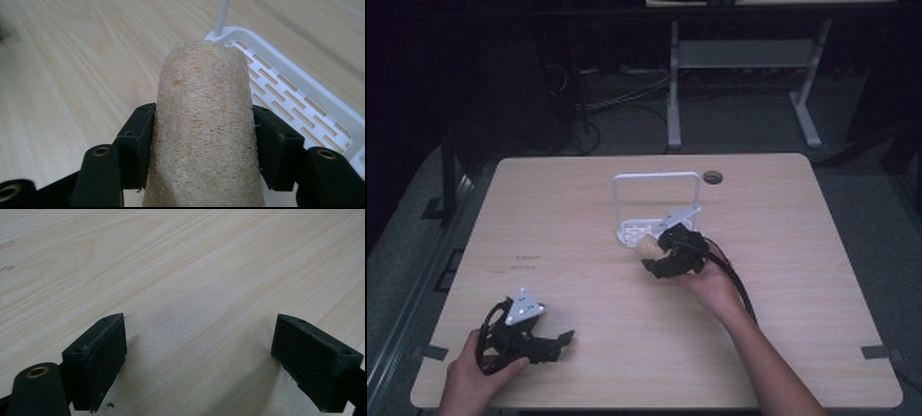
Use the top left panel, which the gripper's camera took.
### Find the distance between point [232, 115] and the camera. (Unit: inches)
3.0 inches.

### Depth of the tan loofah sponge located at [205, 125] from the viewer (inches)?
2.9 inches.

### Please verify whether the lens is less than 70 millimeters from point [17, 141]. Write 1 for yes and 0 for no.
0

